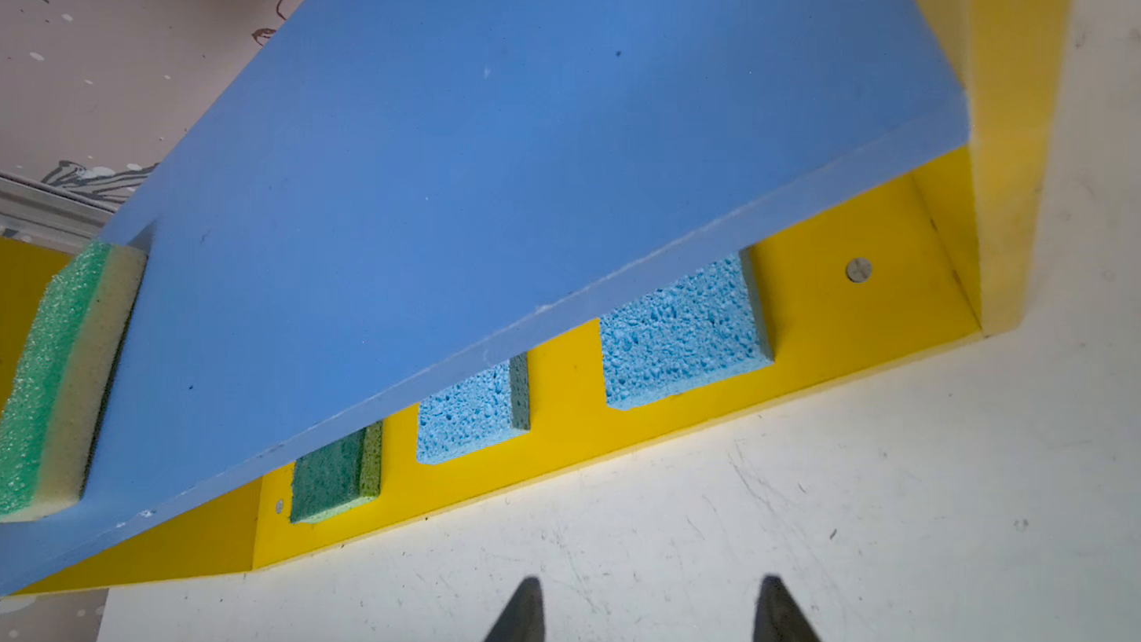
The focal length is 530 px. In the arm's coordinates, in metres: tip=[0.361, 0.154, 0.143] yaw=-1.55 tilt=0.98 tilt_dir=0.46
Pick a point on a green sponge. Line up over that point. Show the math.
Green sponge: at (31, 478)
Where the gripper would land: (830, 562)
Error right in the image ≈ -0.283 m
Error up in the image ≈ 0.030 m
Image right, in the arm's axes = (cos(yaw), sin(yaw)) = (cos(-1.55), sin(-1.55)) = (0.021, -1.000)
Image up, in the arm's axes = (-sin(yaw), cos(yaw)) = (1.000, 0.021)
Move = error right × image right + error up × image up = -0.283 × (0.021, -1.000) + 0.030 × (1.000, 0.021) = (0.024, 0.284) m
Goal = tip + move = (0.361, 0.154) + (0.024, 0.284) = (0.385, 0.438) m
Length of the move = √(0.024² + 0.284²) = 0.285 m
Lined up before the move (within 0.02 m)? 0.285 ≥ 0.02, so no
